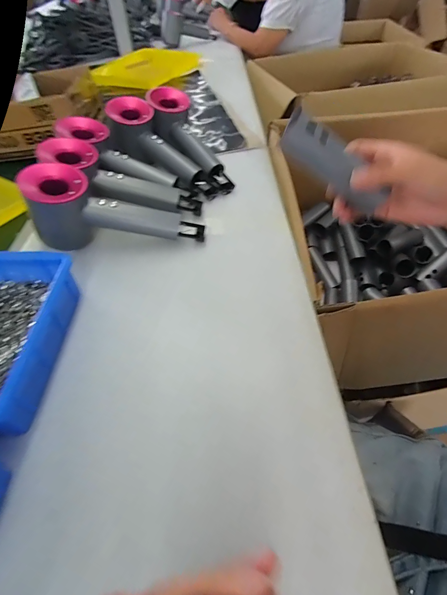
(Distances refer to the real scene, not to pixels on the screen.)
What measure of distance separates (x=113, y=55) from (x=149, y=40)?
14.9 centimetres

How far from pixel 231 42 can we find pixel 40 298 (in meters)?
1.259

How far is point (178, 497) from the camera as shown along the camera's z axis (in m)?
0.260

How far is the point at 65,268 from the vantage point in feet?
1.160

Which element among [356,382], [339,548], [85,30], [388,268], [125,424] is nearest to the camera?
[339,548]

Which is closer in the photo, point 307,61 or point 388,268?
point 388,268

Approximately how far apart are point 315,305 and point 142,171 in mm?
342

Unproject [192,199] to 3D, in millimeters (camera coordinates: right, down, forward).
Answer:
(-52, -161, 503)

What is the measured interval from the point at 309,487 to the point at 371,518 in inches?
1.99

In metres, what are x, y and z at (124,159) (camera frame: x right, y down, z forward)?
(-0.159, -0.221, 0.490)

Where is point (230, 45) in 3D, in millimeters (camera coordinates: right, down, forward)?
(25, -944, 1143)

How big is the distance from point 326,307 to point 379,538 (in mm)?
235

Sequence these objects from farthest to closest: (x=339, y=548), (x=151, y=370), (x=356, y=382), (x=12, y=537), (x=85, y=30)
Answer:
1. (x=85, y=30)
2. (x=356, y=382)
3. (x=151, y=370)
4. (x=339, y=548)
5. (x=12, y=537)

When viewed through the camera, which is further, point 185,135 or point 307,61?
point 307,61

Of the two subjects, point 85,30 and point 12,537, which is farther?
point 85,30

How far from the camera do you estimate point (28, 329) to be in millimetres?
326

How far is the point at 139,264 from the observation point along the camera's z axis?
0.415m

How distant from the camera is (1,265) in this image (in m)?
0.364

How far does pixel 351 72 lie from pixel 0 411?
4.743 feet

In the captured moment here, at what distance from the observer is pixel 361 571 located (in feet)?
0.738

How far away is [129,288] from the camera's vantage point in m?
0.396

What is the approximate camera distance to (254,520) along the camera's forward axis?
0.256 metres

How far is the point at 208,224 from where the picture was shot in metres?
0.480
